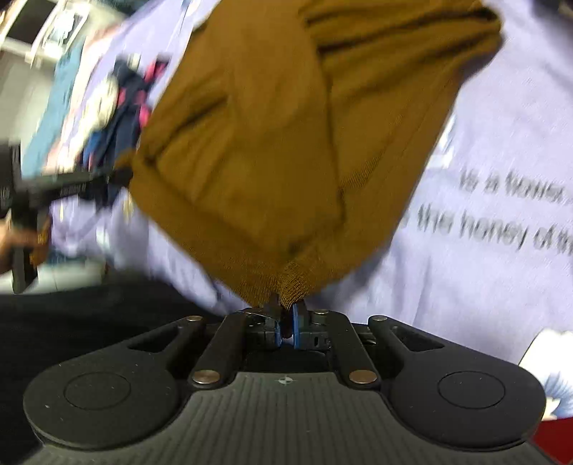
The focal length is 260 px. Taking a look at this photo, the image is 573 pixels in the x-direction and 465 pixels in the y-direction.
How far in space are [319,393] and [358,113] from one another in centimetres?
20.3

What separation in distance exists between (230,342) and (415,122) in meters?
0.195

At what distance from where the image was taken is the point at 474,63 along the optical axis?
0.138m

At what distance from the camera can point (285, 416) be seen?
0.045 m

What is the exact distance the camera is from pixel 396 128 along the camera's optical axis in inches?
7.09

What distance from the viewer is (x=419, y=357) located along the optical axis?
0.198 ft

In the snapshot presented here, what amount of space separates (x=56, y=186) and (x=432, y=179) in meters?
0.429

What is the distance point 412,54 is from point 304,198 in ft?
0.515

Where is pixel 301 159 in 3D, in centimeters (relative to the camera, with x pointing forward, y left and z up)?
(20.9, -1.4, 6.3)

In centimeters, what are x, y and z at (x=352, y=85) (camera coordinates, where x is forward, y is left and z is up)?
(18.9, -5.7, 12.6)

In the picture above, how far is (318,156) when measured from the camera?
0.205m

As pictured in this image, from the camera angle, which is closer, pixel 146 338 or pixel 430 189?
pixel 146 338

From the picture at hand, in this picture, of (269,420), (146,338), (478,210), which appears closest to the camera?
(269,420)

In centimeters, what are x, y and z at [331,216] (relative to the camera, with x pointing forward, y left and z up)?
(20.3, -3.6, 1.6)

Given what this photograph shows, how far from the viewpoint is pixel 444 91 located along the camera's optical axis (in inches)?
6.22

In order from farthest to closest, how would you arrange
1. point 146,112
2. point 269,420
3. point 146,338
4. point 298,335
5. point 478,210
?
1. point 146,112
2. point 478,210
3. point 298,335
4. point 146,338
5. point 269,420

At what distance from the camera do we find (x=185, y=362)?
0.222 ft

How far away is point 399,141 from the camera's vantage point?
0.180 meters

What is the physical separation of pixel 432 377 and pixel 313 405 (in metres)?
0.030

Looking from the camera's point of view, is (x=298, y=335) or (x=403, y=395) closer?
(x=403, y=395)

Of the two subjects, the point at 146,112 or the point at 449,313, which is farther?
the point at 146,112

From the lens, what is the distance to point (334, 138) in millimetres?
203
